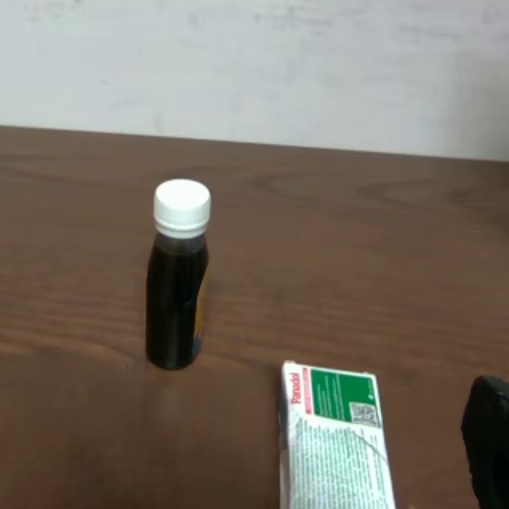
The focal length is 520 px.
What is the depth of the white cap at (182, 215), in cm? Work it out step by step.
Actual size ≈ 3.1 cm
Edges: (182, 180), (182, 237)
Apparent size = 237 - 180 = 57 px
Depth = focal length × actual size / apparent size = 520 × 3.1 / 57 = 28.3 cm
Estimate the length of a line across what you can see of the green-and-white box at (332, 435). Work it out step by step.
Actual size ≈ 5.0 cm
Edges: (282, 435), (383, 435)
Apparent size = 383 - 282 = 101 px
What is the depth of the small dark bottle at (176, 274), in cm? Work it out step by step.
Actual size ≈ 3.2 cm
Edges: (147, 272), (205, 277)
Apparent size = √((205 - 147)² + (277 - 272)²) = 58 px
Depth = focal length × actual size / apparent size = 520 × 3.2 / 58 = 28.7 cm
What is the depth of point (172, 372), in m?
0.318
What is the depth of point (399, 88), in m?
0.581
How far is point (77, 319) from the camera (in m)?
0.352
